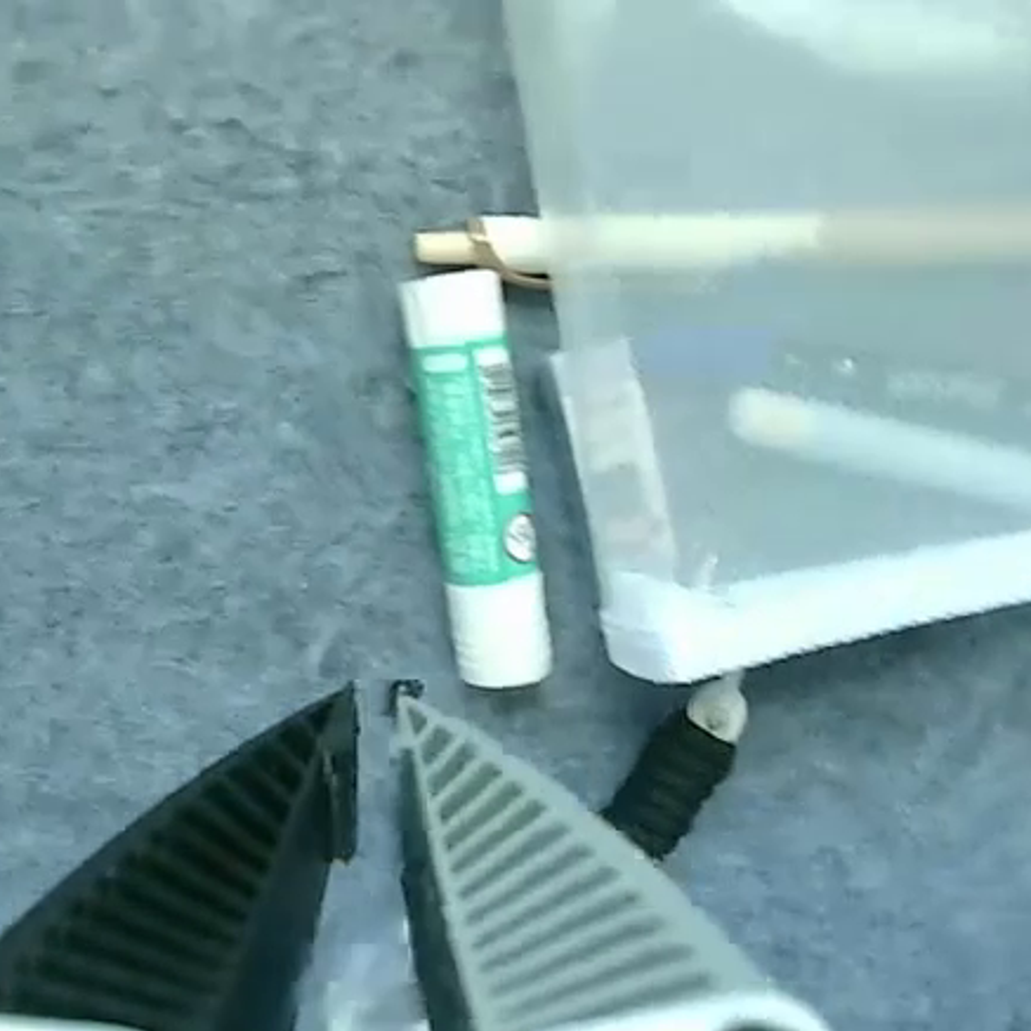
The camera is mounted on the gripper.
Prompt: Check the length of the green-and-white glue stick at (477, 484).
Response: 83 mm

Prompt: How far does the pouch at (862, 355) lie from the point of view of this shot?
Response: 224 mm

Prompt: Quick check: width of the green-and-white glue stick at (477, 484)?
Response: 19 mm

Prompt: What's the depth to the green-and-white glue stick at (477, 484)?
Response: 209 mm

